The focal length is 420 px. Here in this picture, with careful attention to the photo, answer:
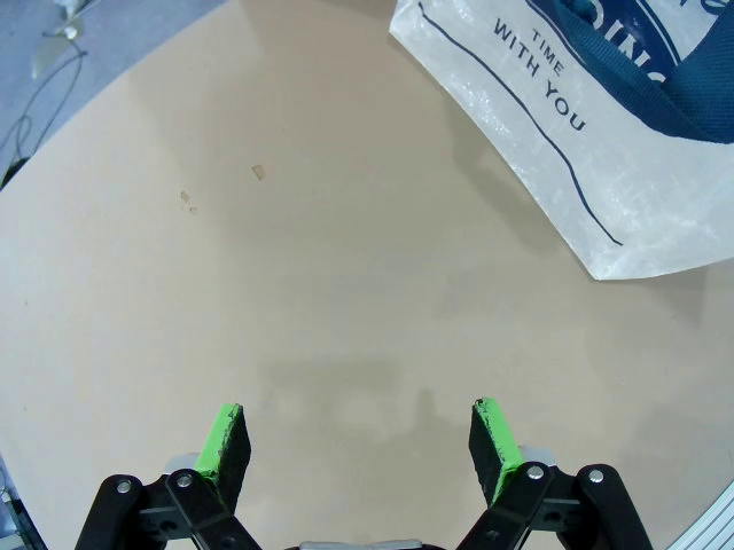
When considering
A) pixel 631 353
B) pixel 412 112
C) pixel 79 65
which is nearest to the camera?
pixel 631 353

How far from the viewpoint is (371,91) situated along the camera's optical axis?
11.02 inches

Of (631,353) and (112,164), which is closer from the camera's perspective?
(631,353)

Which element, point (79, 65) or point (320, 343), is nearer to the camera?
point (320, 343)

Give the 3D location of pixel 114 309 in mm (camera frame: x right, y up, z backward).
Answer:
(-195, -22, -280)

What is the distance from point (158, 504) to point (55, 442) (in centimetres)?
30.1

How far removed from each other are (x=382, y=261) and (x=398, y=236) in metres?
0.019

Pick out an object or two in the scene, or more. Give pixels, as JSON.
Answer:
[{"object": "translucent frosted plastic shopping bag", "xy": [551, 138]}]

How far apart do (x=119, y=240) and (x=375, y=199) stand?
0.663 ft

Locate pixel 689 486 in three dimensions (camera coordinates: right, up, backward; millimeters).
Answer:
(243, -154, -215)

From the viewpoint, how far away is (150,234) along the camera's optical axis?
284 millimetres

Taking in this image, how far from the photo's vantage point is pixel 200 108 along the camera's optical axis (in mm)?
295

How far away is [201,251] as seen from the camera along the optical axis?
10.92 inches

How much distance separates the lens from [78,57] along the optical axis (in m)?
1.380

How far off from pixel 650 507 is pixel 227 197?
38.2 centimetres

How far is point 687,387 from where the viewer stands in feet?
0.743

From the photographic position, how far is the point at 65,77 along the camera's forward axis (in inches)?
53.99

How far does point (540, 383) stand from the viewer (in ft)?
0.791
